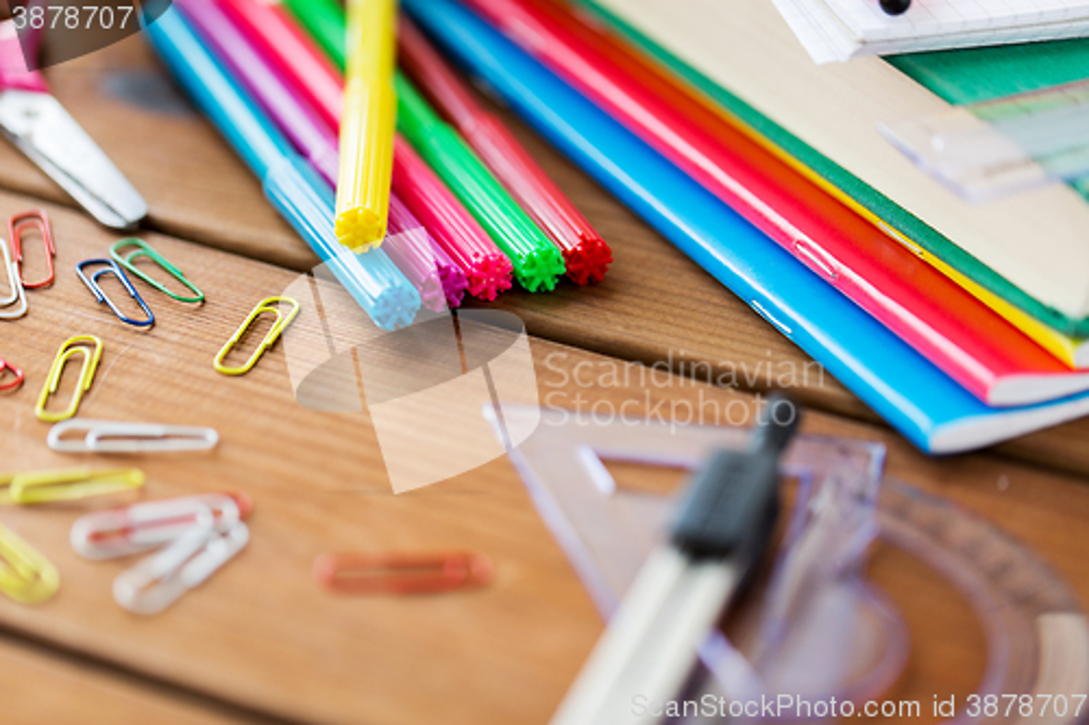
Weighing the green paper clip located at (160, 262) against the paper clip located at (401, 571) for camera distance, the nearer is the paper clip.
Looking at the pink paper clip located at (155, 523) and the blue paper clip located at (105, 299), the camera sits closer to the pink paper clip.
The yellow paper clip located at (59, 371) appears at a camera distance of twenty-six centimetres.
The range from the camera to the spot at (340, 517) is twenty-four centimetres.
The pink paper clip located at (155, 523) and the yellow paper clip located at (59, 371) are four centimetres apart.
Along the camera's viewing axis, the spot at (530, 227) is twenty-nine centimetres out.
